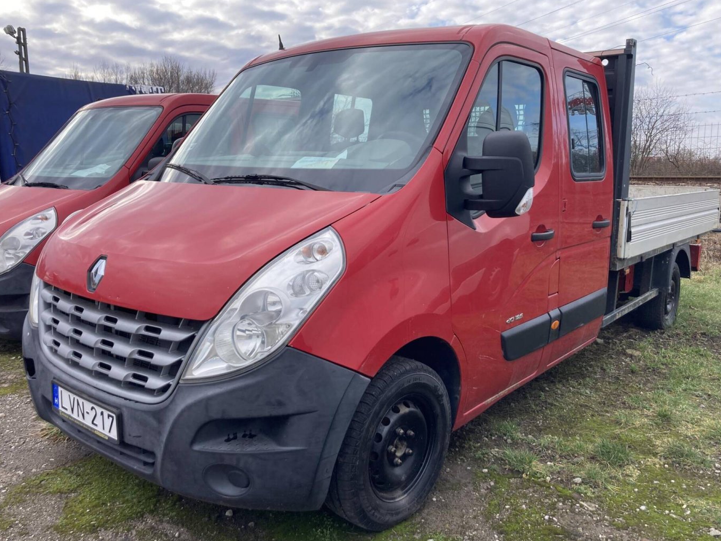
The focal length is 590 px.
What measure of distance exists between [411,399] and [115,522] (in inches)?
55.1

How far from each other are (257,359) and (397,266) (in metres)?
0.68

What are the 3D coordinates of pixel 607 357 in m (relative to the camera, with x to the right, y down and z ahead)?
(2.15, 0.75, 5.16)

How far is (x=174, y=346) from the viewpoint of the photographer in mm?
2096

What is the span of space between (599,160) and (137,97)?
4.51m

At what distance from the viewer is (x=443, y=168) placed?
8.54ft

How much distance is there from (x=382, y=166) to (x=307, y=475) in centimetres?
131

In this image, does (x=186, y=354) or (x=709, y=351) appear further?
(x=709, y=351)

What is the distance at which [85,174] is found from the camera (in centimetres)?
526

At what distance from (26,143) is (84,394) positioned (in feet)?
29.3

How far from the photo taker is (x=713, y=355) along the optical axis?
17.1 ft

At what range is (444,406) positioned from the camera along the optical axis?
270 centimetres

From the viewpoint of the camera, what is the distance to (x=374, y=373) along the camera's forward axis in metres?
2.24

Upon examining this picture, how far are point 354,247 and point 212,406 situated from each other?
75 centimetres

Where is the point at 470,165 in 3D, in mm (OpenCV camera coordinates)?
(484, -459, 2603)

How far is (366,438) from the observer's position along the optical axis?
89.6 inches

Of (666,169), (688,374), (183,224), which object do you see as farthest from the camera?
(666,169)

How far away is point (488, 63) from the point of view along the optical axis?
294 cm

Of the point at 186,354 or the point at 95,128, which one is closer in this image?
the point at 186,354

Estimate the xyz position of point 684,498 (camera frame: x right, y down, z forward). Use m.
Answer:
(1.61, 1.14, 2.97)

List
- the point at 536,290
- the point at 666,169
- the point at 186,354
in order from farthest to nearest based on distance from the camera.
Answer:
the point at 666,169
the point at 536,290
the point at 186,354

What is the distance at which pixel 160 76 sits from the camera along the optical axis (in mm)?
37966

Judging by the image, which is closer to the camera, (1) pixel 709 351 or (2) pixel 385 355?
(2) pixel 385 355
